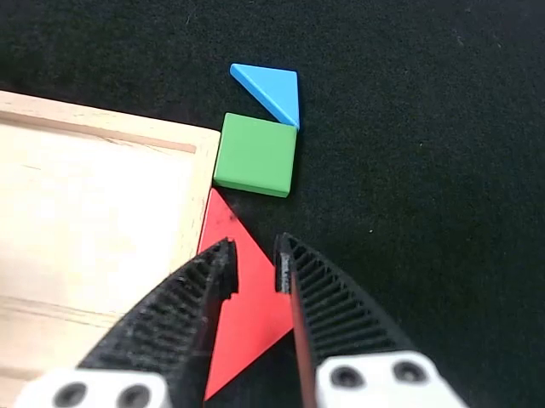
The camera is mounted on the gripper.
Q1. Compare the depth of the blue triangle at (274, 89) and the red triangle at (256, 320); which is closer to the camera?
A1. Pretty sure it's the red triangle.

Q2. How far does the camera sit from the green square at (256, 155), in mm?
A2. 179 mm or so.

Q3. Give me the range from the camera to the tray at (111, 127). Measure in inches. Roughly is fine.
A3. About 7 in.

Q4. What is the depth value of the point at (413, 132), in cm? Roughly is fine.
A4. Estimated at 21 cm.

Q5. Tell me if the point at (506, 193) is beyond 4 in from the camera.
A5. yes

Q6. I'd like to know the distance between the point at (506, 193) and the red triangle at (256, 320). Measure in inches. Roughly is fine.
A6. They're about 6 in apart.

